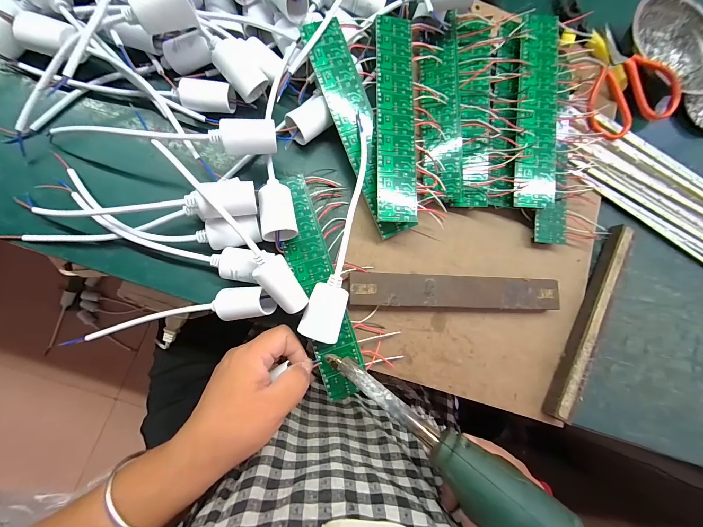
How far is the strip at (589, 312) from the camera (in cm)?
30.3
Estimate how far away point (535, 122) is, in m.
0.298
